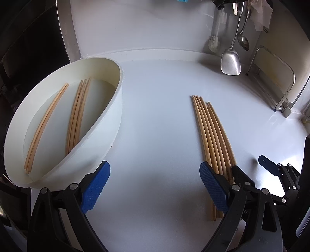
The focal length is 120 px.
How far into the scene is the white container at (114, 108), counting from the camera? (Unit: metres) Roughly 0.128 metres.
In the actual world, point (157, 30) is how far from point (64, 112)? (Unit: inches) Roughly 14.0 inches.
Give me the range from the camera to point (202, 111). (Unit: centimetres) Roughly 22.0 centimetres.
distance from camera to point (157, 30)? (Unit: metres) Roughly 0.285 metres.
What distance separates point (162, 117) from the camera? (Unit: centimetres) Roughly 21.2 centimetres.
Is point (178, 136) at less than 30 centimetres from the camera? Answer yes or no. Yes.
